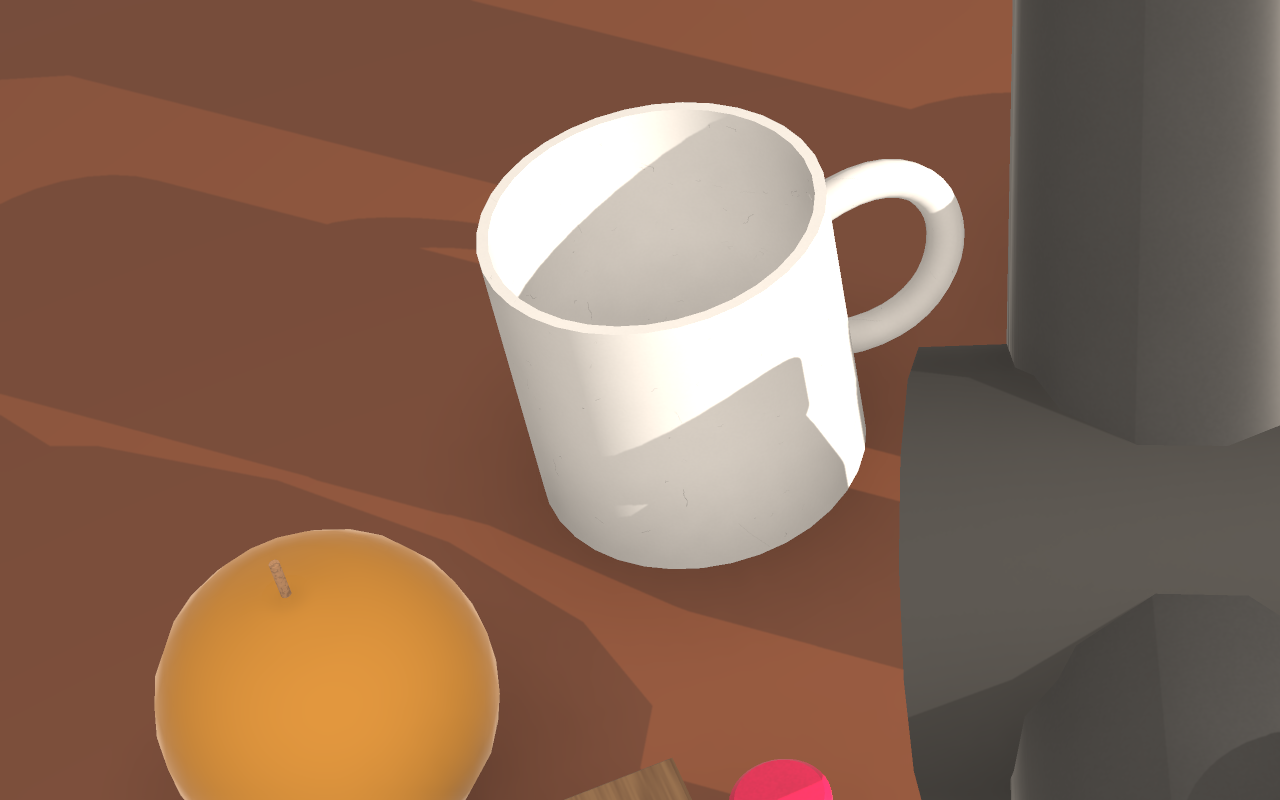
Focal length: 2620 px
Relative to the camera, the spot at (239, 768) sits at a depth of 585 millimeters.
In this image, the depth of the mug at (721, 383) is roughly 638 millimeters.
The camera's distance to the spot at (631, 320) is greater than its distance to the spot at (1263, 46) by 288 millimeters.
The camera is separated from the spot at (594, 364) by 634 millimeters.
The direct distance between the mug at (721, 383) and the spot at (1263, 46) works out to 220 millimeters.
